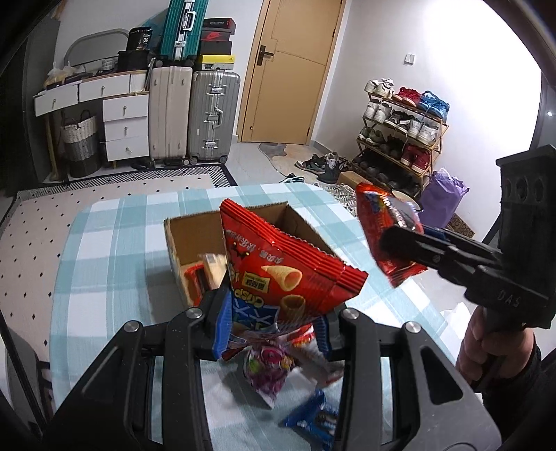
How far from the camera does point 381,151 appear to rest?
1.892 m

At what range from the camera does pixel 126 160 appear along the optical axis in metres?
1.631

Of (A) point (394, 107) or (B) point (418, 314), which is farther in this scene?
(A) point (394, 107)

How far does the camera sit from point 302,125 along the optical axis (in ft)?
8.694

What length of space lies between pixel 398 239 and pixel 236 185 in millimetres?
1661

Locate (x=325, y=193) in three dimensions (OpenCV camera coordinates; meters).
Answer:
(0.201, -0.117, 0.818)

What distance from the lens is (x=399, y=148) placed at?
1.805m

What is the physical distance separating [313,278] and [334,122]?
9.490 feet

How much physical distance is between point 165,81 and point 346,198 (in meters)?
1.776

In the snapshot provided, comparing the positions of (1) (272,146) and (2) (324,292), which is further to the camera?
(1) (272,146)

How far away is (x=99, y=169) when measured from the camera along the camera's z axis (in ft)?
4.918

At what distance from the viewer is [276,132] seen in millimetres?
2567

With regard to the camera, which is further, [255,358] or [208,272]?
[208,272]

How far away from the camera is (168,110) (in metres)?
1.471

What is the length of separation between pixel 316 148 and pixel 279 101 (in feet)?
2.925

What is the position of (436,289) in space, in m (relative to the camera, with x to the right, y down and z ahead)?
(1.235, 0.501, 1.241)

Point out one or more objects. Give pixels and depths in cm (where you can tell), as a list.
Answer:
- open cardboard box [177,239]
- checked tablecloth [104,277]: 31.2 cm
- purple packet [268,371]: 23.8 cm
- blue Oreo packet [312,419]
- red corn-snack bag [288,274]: 8.7 cm
- shoe rack [399,128]: 157.8 cm

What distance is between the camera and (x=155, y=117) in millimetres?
1453
